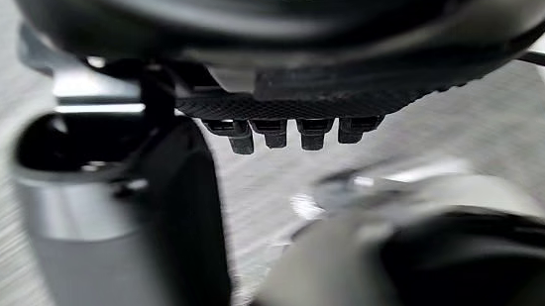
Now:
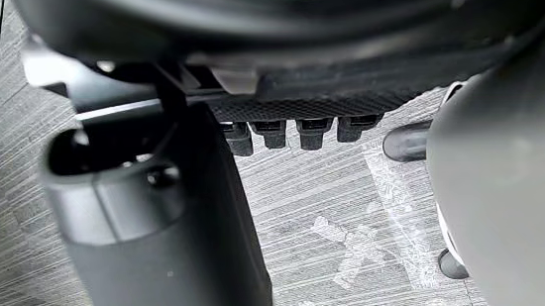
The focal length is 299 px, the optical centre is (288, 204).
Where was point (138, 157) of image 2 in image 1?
moved
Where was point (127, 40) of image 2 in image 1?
on the gripper
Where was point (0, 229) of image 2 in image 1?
out of view
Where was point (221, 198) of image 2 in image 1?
on the gripper
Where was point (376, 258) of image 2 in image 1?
hidden
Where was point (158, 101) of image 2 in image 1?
moved
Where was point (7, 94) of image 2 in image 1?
out of view
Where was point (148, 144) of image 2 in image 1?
on the gripper
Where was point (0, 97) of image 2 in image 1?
out of view
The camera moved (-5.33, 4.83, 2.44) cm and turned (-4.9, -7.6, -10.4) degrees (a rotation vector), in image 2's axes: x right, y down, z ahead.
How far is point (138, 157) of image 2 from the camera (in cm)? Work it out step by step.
In image 1: it moved, so can't triangulate
Estimated depth ≈ 6.0 cm
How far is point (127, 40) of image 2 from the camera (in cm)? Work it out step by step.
In image 1: it moves with the camera, so can't triangulate
Estimated depth ≈ 4.8 cm
